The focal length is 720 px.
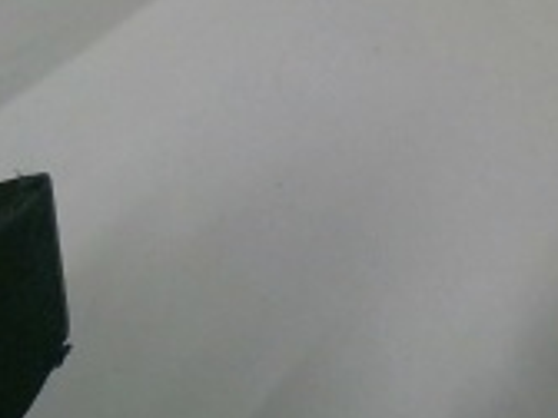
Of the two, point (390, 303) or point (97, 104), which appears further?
point (97, 104)

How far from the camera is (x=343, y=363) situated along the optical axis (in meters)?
0.14

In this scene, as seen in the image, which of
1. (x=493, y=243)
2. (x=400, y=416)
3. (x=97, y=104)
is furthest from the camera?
(x=97, y=104)

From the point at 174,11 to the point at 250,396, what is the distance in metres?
0.11

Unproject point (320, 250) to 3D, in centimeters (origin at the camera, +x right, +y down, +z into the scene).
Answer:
(0.9, 0.9, 15.7)

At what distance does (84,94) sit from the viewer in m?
0.18

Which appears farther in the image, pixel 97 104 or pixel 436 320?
pixel 97 104

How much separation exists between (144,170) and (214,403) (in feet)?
0.19

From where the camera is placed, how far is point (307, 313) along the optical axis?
149mm

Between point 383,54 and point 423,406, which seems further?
point 383,54

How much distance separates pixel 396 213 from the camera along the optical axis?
0.16 meters

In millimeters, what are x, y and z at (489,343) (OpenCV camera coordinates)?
(42, 27, 143)

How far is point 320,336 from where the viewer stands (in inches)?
5.73

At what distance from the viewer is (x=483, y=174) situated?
16.8 cm

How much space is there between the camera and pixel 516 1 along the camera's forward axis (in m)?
0.20

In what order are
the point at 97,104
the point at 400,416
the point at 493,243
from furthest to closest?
the point at 97,104
the point at 493,243
the point at 400,416

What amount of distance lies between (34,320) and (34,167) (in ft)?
0.30

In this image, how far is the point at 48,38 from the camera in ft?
0.64

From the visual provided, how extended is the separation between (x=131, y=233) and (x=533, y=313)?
87 mm

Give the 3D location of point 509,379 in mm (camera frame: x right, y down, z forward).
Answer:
(45, 33, 139)

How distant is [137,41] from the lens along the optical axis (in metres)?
0.20

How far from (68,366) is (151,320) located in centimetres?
1.7

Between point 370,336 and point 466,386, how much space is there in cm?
2.1
